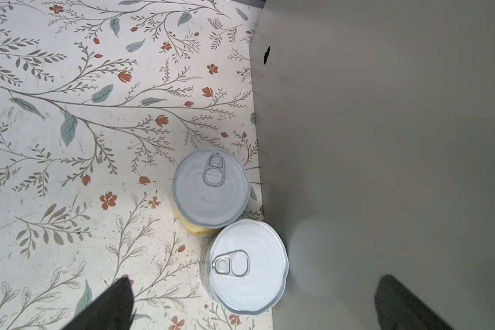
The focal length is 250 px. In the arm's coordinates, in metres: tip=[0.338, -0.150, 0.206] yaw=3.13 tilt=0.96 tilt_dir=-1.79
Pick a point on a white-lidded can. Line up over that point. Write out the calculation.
White-lidded can: at (245, 261)
Where the gripper would land: (201, 287)
Gap right in the image: about 0.033 m
Gap up in the image: about 0.020 m
Image right, in the arm's axes = (cos(yaw), sin(yaw)) = (cos(3.13), sin(3.13)) = (-1.000, 0.012)
Image up, in the arm's axes = (-sin(yaw), cos(yaw)) = (-0.012, -1.000)
Move = gap right * image right + gap up * image up = 0.033 * (-1.000, 0.012) + 0.020 * (-0.012, -1.000) = (-0.033, -0.020) m
Goal = tip + move = (0.338, -0.150) + (-0.033, -0.020) = (0.305, -0.170) m
Distance to move = sqrt((-0.033)^2 + (-0.020)^2) = 0.039 m
Already lined up (within 0.02 m)? 0.039 >= 0.02, so no
